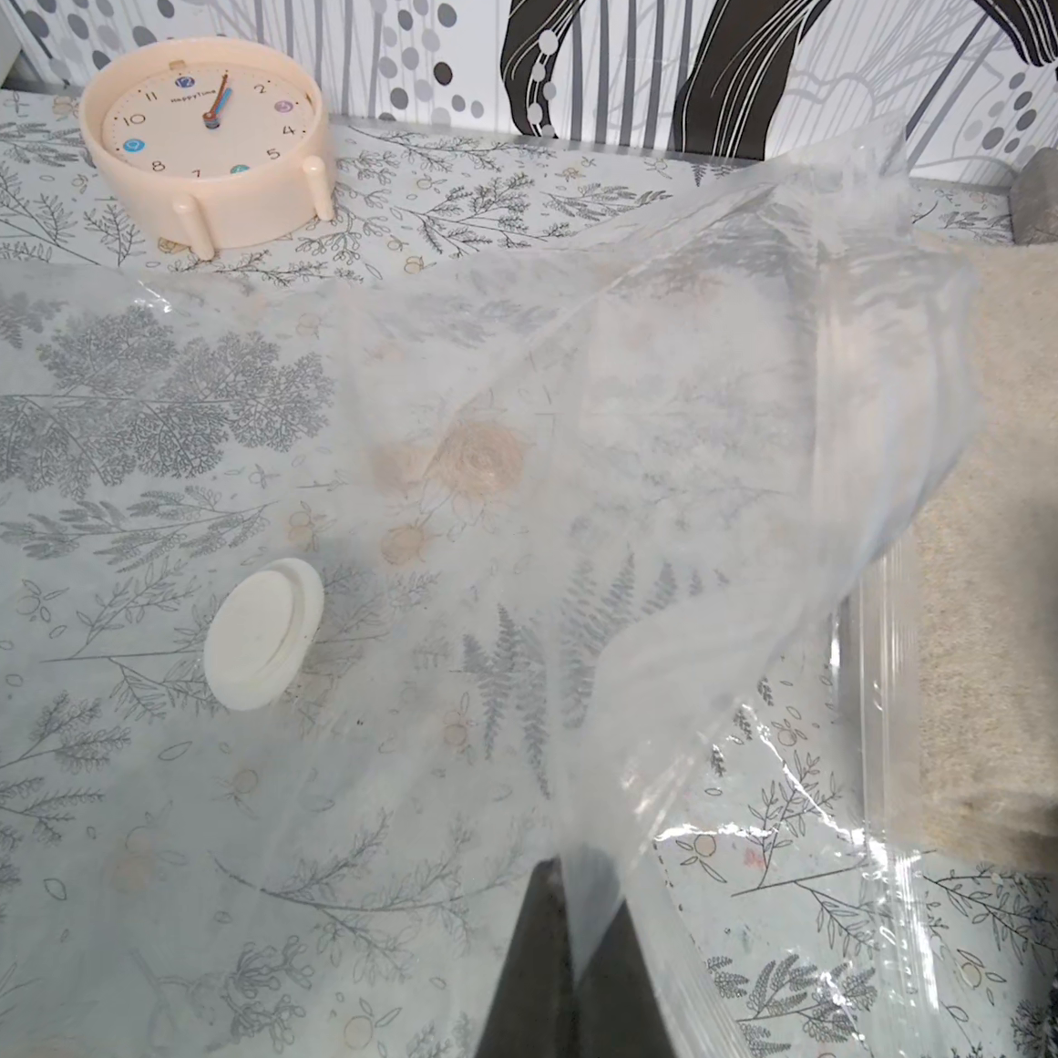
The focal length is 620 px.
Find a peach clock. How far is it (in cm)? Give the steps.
Location: (203, 117)
Endpoints: (102, 175), (325, 107)
Span in the image = √((325 - 102)² + (175 - 107)²) = 233 px
Physical span ≈ 12.1 cm
Distance from the camera = focal length · physical span / span in the image = 620 · 12.1 / 233 = 32.2 cm
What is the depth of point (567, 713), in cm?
25.7
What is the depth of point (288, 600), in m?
0.254
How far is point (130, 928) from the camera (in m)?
0.209
